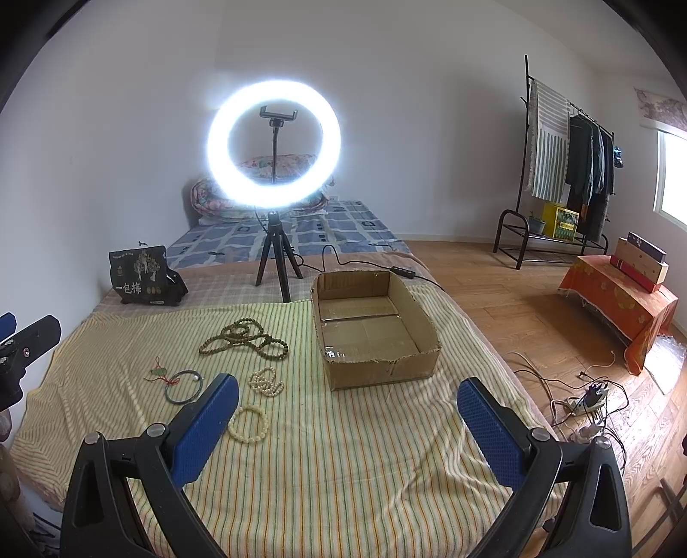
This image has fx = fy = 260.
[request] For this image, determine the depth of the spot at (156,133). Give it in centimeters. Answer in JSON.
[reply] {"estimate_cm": 73.6}
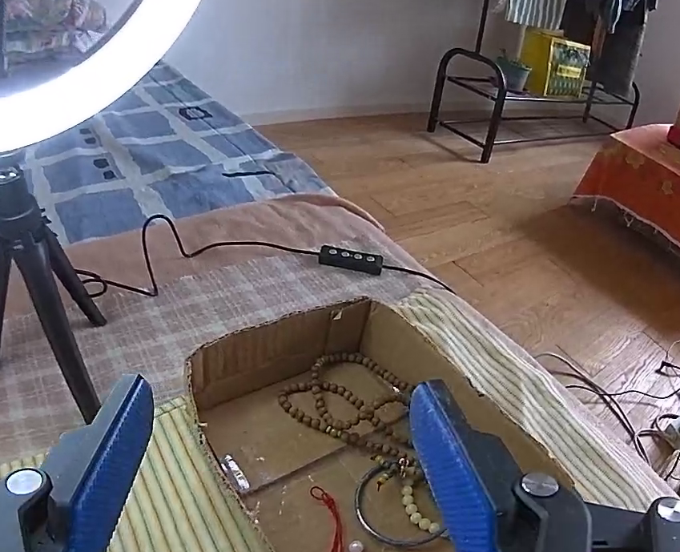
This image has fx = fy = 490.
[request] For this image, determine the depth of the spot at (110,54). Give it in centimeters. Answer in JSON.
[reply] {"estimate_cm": 23.2}
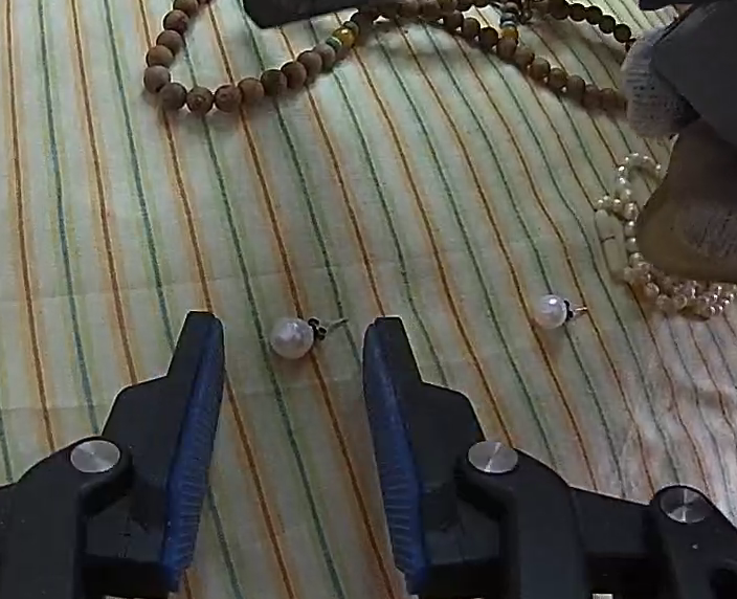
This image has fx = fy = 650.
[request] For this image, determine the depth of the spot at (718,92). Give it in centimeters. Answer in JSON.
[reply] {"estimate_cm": 10.4}
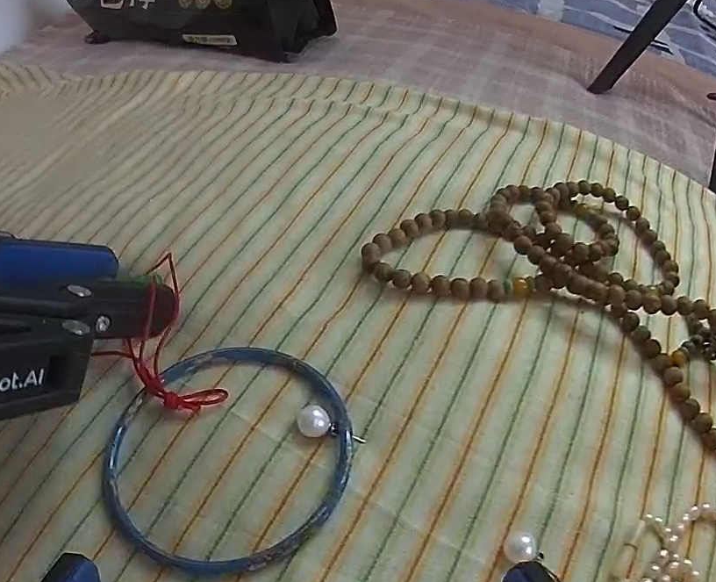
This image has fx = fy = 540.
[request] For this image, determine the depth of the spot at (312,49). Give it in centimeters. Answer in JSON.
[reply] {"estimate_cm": 35.1}
